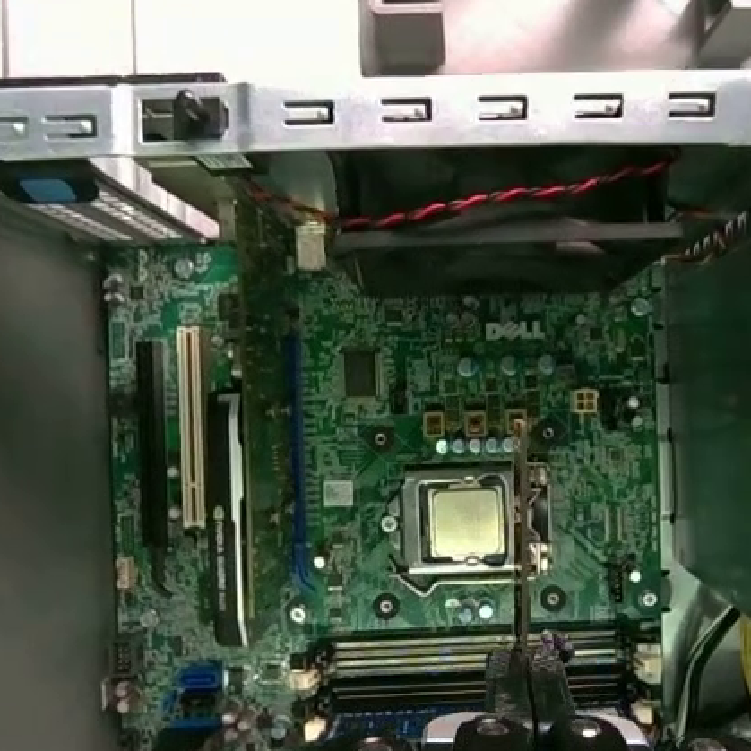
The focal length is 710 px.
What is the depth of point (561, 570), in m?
0.32
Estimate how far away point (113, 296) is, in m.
0.31
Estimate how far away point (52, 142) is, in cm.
15.9
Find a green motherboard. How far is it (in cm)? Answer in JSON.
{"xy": [361, 445], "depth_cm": 31.8}
